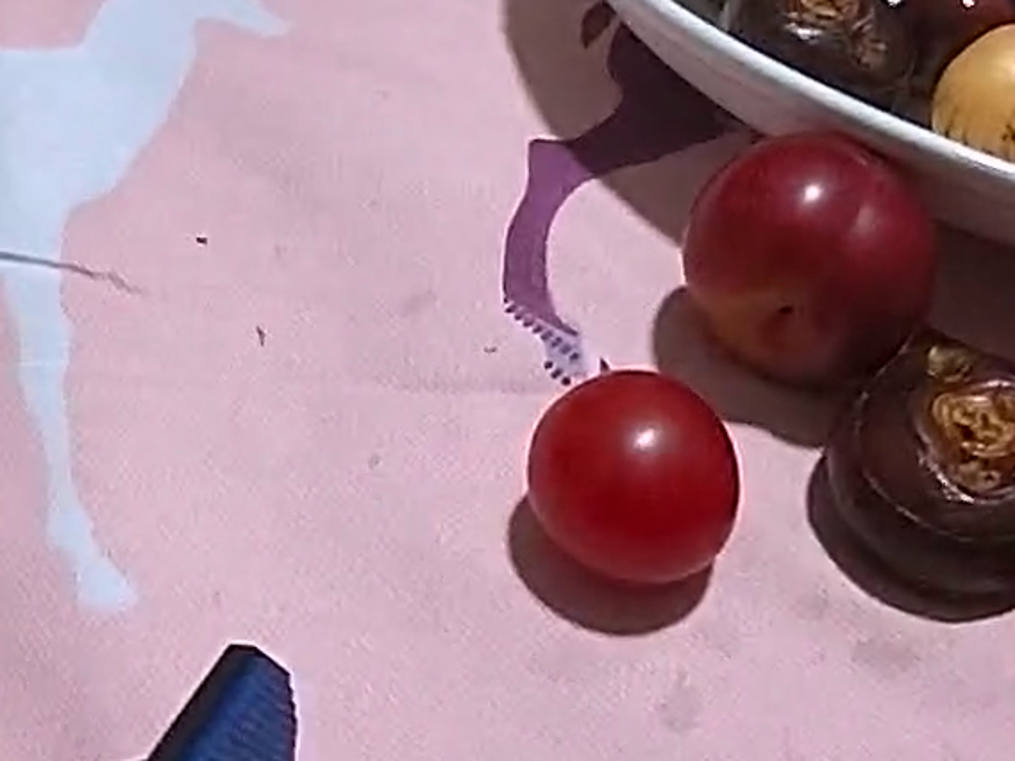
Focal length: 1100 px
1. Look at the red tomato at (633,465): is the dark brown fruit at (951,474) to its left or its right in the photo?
Right
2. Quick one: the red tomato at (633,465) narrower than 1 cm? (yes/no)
No
